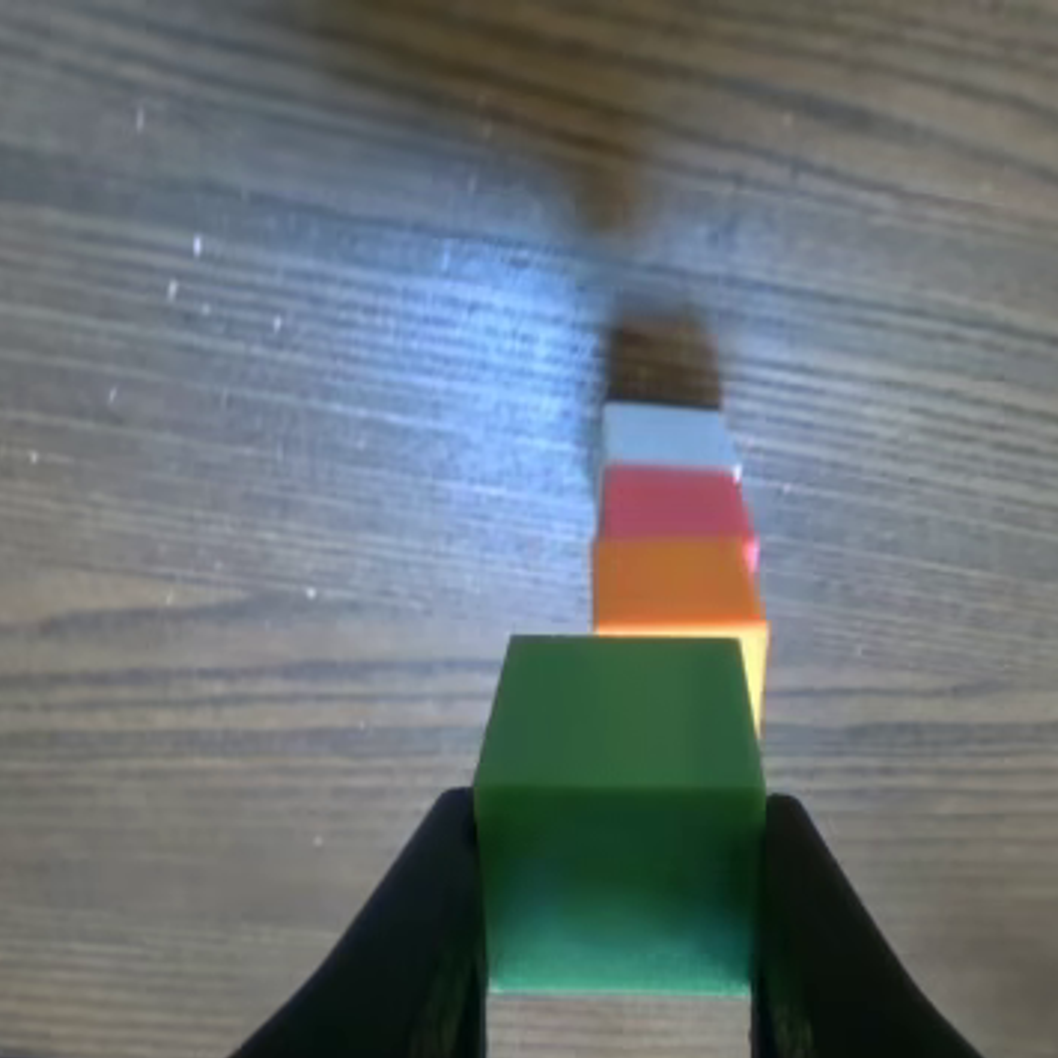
Say whether the orange cube near [678, 591] appears up or down from the green cube near [618, 764] in the image.
Answer:
up
So the gripper opens to 5.1 centimetres. Is the green cube near [618, 764] too wide for it? Write 1 for yes and 0 for no.
Answer:
0
Using the orange cube near [678, 591] as the baseline, is the green cube near [618, 764] closer to the camera or farther from it?
Answer:
closer
